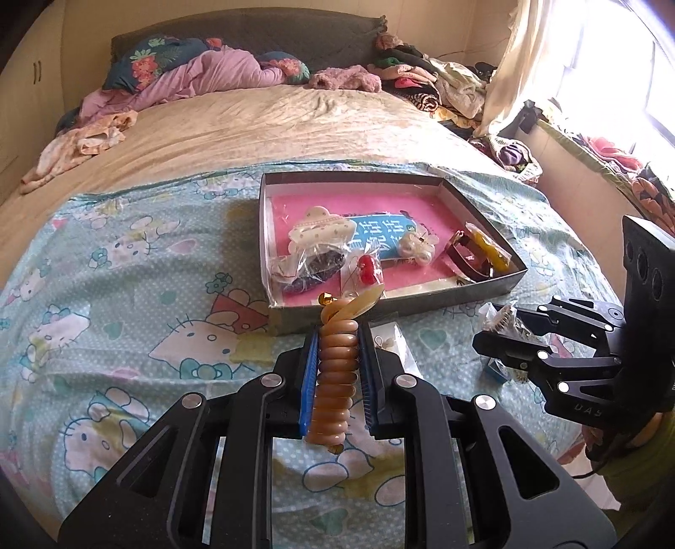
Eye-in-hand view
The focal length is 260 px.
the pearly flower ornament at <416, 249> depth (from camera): 28 cm
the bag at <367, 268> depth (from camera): 24 cm
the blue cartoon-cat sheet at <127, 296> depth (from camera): 21 cm
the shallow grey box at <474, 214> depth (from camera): 35 cm
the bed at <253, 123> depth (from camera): 60 cm
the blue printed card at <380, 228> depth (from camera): 32 cm
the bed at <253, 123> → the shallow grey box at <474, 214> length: 59 cm
